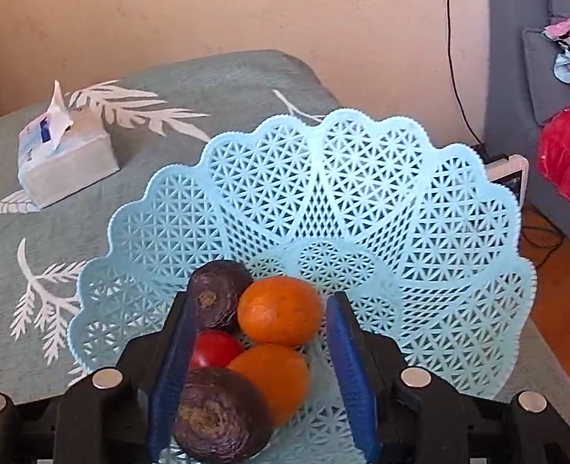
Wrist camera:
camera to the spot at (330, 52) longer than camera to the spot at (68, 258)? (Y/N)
Y
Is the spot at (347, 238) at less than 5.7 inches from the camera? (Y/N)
N
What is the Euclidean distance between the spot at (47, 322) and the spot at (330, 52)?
Roughly 44.7 inches
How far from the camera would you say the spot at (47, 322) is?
Roughly 8.9 inches
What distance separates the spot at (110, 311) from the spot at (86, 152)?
Roughly 7.8 inches
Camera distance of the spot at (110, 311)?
Roughly 7.5 inches
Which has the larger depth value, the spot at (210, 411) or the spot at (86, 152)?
The spot at (86, 152)
